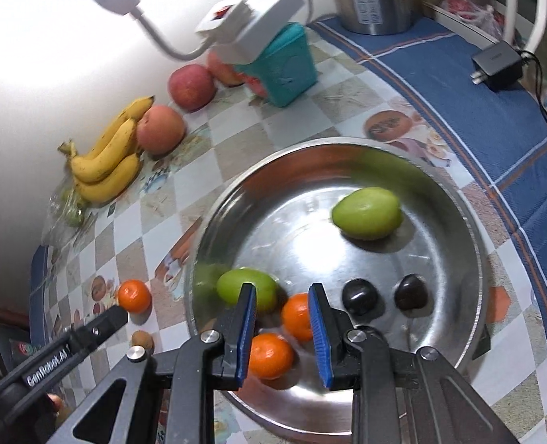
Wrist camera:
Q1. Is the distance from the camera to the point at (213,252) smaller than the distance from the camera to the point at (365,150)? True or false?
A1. False

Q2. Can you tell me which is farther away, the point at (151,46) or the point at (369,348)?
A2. The point at (151,46)

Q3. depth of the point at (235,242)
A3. Approx. 223 millimetres

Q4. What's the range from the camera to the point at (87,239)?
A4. Approx. 356 millimetres

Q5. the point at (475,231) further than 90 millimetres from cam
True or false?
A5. True

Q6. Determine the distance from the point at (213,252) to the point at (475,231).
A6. Approx. 213 millimetres

